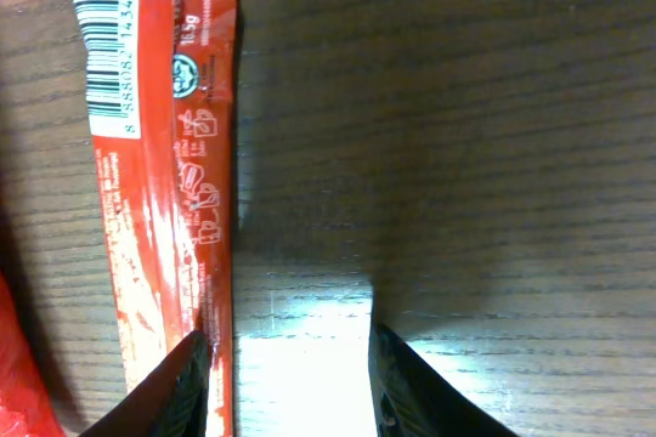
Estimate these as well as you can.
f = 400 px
Q: lateral offset of the packet at (159, 41) from the end effector's fingertips. Use centimeters.
2.4 left
How far to go forward till I'm level with the packet at (159, 41)? Use centimeters.
1.3
Where does the packet at (159, 41) lie vertically with respect to the gripper's line of approach, according to the wrist camera? Use centimeters.
7.0 up
